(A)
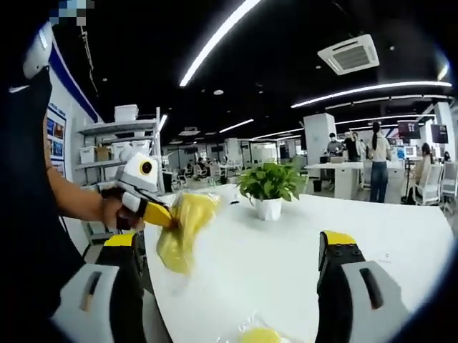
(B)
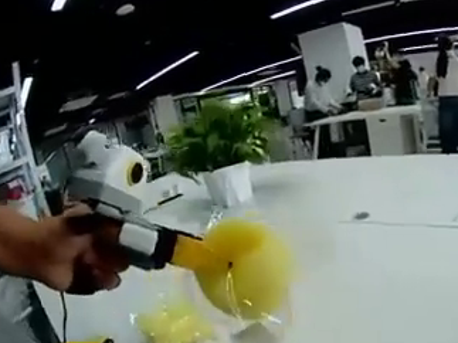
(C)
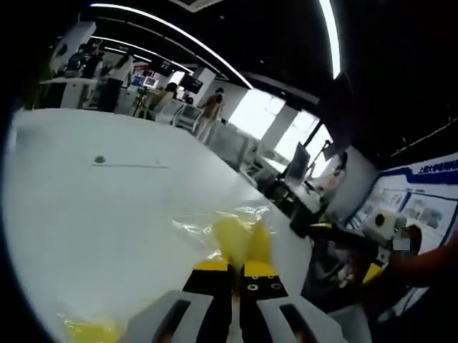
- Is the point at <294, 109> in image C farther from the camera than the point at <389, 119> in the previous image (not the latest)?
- yep
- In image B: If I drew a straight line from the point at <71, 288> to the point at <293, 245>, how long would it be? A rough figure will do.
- approx. 0.4 m
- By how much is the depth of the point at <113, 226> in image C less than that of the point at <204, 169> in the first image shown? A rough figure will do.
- 5.4 m
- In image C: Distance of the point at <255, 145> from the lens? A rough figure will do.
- approx. 3.8 m
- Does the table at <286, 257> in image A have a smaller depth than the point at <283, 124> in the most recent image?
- yep
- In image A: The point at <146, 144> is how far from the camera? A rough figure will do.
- approx. 2.0 m
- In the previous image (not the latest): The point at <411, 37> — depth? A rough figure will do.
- approx. 5.0 m
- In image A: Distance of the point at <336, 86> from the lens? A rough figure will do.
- approx. 2.6 m
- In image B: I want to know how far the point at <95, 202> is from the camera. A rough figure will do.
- approx. 0.3 m
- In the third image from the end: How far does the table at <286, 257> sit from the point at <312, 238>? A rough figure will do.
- approx. 0.2 m
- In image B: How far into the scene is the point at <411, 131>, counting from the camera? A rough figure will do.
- approx. 2.9 m
